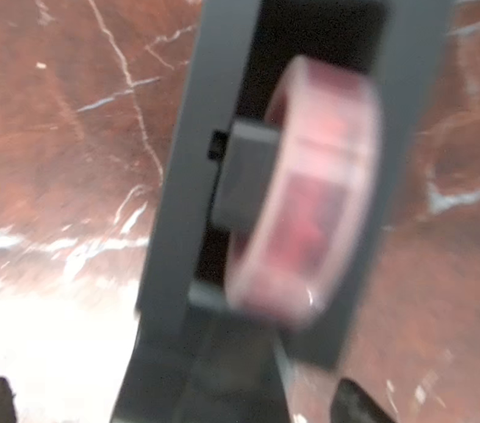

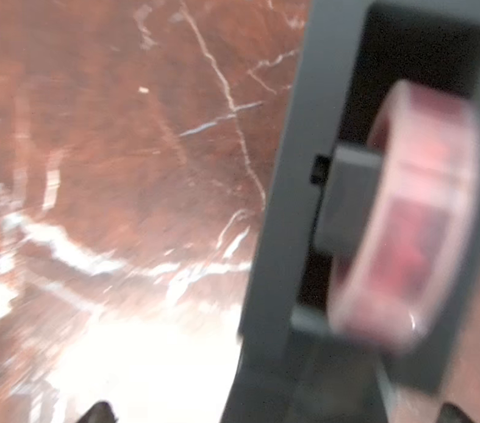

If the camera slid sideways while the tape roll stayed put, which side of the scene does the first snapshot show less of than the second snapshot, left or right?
Left.
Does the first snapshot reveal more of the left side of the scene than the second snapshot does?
No.
